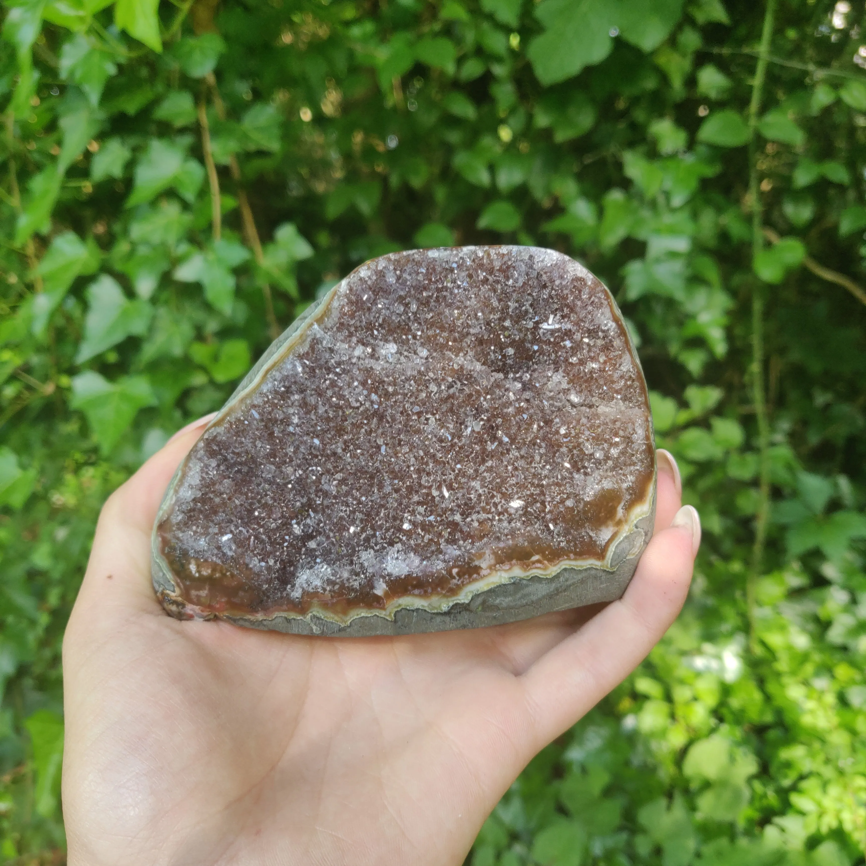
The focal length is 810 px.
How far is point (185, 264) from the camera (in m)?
0.210
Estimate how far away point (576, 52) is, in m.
0.193
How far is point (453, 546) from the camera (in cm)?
18.3
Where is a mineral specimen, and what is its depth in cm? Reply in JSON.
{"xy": [423, 455], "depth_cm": 18.6}
